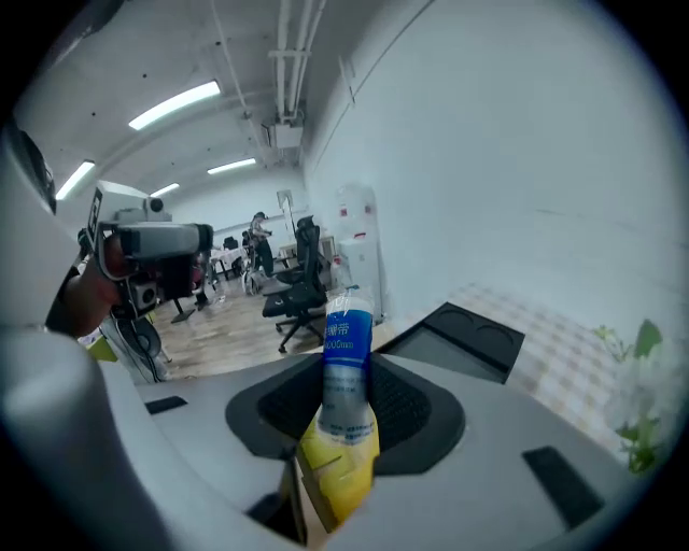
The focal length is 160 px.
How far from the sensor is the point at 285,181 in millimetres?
4446

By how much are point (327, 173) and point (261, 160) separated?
9.854 ft

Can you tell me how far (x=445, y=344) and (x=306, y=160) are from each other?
4653 millimetres

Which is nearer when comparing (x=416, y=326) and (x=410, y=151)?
(x=416, y=326)

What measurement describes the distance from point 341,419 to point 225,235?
590.1 centimetres

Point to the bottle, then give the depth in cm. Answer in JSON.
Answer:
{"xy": [346, 371], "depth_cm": 9.6}

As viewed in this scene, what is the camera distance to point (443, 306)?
36.9cm

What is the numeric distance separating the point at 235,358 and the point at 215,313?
1.37m

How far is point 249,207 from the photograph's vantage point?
4.30 meters

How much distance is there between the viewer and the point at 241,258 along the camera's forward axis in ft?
13.19

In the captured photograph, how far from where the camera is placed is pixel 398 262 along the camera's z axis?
119.4cm

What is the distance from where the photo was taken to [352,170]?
4.910 ft

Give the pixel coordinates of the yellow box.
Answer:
(336, 474)

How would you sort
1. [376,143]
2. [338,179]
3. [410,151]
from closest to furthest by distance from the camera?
[410,151], [376,143], [338,179]

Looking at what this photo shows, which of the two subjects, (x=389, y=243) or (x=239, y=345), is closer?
(x=389, y=243)

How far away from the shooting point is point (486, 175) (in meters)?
0.44

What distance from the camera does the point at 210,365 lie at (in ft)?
4.07

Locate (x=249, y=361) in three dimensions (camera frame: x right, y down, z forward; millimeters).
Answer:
(-918, 818, 1319)

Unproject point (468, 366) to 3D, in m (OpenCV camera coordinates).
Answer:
(0.211, 0.157, 0.219)
